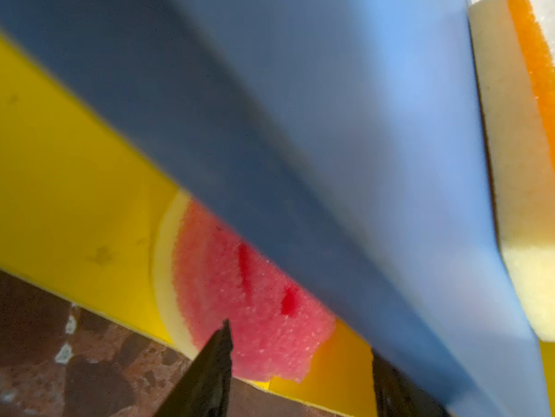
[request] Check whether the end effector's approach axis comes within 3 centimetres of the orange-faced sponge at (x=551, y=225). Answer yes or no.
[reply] No
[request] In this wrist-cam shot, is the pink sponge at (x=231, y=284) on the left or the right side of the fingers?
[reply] Easy: left.
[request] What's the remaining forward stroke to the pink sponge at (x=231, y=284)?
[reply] 3.2 centimetres along the approach axis.
